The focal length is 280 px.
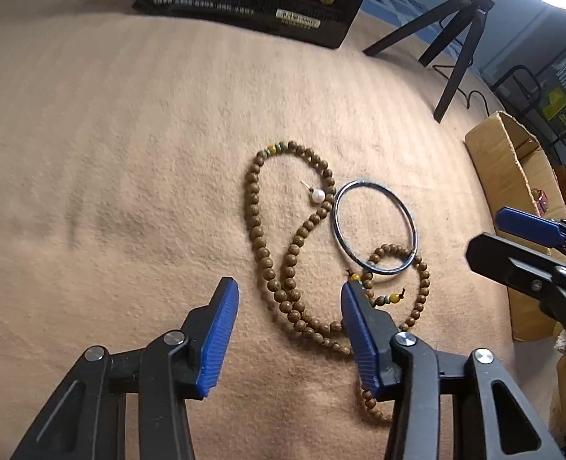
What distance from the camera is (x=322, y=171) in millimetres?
186

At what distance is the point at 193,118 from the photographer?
169 mm

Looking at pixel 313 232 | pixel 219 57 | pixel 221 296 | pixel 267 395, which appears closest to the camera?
pixel 221 296

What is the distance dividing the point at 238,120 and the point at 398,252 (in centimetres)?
14.6

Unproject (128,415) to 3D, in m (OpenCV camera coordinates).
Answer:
(-0.079, 0.096, 0.101)

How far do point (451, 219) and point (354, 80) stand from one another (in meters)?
0.166

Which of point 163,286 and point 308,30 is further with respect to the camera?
point 308,30

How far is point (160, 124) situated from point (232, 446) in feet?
0.647

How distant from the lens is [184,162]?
15.7 centimetres

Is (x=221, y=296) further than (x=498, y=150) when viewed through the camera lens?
No

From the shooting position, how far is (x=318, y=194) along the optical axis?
6.83 inches

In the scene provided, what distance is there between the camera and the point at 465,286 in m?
0.197

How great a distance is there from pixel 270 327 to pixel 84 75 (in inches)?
9.01

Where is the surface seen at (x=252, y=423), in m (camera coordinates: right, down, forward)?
(-0.016, 0.103, 0.120)

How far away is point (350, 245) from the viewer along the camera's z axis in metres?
0.174

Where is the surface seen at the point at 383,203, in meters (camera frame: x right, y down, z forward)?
(0.075, -0.020, 0.196)

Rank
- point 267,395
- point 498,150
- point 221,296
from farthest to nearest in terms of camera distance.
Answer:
point 498,150
point 267,395
point 221,296

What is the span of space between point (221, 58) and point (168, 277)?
0.597 ft

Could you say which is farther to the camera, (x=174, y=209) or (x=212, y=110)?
(x=212, y=110)

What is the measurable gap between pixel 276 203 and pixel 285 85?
0.111 meters

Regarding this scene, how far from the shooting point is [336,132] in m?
0.206

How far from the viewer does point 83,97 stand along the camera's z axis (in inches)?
5.74

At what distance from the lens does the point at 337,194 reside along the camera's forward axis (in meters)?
0.184
